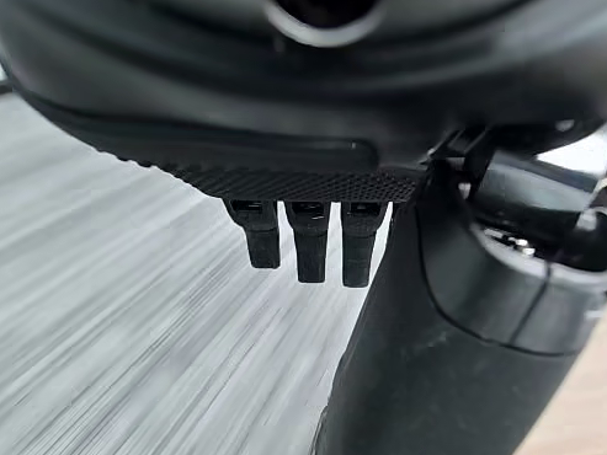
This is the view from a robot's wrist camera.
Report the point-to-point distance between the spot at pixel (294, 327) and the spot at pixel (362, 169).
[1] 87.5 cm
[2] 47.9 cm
1

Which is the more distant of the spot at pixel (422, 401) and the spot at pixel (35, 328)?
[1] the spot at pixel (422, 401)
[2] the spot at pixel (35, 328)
2

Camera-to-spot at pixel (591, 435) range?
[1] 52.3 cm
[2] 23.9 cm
1

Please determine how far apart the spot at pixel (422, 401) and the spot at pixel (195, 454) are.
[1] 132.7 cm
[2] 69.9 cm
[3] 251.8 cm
2

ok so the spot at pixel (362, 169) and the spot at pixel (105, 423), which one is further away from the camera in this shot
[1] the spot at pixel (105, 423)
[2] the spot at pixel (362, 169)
1

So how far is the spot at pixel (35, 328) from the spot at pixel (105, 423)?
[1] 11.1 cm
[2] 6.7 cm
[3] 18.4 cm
3

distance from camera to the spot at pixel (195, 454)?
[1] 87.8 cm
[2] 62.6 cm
2

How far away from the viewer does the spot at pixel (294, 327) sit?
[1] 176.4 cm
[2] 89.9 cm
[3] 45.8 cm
2

